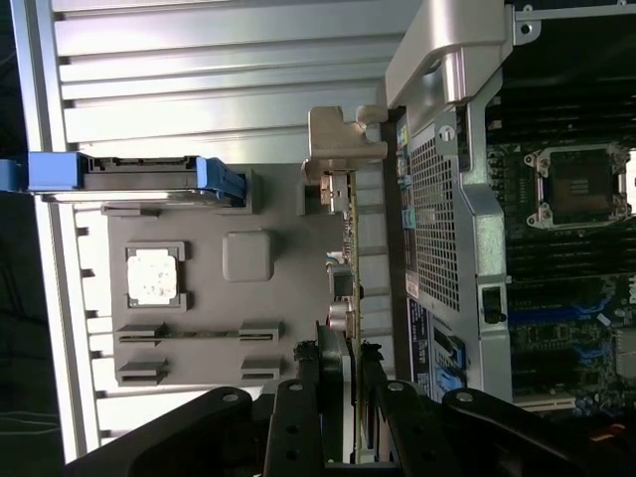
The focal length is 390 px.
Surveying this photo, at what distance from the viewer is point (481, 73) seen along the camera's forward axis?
20.5 centimetres

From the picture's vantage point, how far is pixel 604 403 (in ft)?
1.206

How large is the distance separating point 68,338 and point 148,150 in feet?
0.648

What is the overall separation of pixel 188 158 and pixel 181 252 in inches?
6.24

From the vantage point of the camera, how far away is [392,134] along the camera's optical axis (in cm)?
35.2

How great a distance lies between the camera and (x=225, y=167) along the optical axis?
0.820ft

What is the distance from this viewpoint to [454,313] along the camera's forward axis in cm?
24.3

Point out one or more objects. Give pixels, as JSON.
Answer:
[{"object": "gpu", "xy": [345, 247]}]

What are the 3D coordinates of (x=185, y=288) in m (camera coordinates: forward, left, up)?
(0.366, 0.123, -0.042)

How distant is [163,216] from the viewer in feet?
1.189

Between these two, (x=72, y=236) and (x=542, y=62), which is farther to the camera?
(x=72, y=236)

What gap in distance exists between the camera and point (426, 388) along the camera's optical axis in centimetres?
36.5

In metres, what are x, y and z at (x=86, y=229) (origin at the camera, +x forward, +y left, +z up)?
(0.370, 0.219, 0.014)

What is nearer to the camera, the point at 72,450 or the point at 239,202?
the point at 239,202

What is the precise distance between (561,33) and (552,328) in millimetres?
256

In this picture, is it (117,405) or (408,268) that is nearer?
(408,268)

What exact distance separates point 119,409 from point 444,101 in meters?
0.395

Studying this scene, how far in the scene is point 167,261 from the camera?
13.80 inches
